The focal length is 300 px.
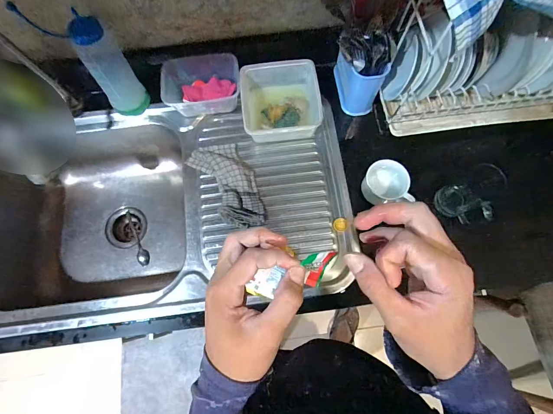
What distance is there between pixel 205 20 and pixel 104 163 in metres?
0.554

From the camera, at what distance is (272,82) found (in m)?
0.744

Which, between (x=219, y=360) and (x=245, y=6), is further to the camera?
(x=245, y=6)

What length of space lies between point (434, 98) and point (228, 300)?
2.064 ft

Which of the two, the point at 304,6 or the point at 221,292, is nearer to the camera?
the point at 221,292

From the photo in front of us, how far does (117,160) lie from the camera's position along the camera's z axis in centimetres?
96.2

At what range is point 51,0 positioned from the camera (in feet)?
1.864

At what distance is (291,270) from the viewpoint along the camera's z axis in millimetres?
257

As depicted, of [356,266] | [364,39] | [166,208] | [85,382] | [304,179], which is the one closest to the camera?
[356,266]

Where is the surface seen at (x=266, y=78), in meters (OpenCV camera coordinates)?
(-0.024, -0.312, 0.740)

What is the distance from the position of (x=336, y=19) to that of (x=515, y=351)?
1377 mm

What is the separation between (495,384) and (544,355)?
991mm

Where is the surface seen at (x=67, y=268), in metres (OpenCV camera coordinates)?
(-0.584, 0.172, 0.854)

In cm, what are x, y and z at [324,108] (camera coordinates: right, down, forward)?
(11.4, -23.4, 72.3)

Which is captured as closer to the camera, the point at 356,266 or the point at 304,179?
the point at 356,266

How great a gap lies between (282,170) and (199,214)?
0.214 metres

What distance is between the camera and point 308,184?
0.702 m

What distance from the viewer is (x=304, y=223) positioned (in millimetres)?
670

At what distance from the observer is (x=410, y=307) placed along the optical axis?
226 millimetres

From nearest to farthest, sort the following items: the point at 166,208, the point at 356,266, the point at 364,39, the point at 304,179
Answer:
the point at 356,266 → the point at 364,39 → the point at 304,179 → the point at 166,208

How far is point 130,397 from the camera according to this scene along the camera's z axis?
135.4 centimetres

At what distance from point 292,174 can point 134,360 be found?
124.3cm

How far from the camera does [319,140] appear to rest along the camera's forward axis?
71.6 cm
